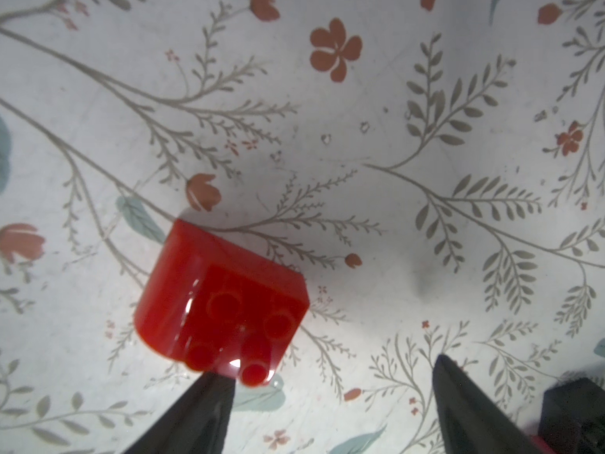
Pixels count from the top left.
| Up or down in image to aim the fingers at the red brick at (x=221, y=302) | up |
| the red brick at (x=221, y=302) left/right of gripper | left |
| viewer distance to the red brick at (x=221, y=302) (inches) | 2.8 |
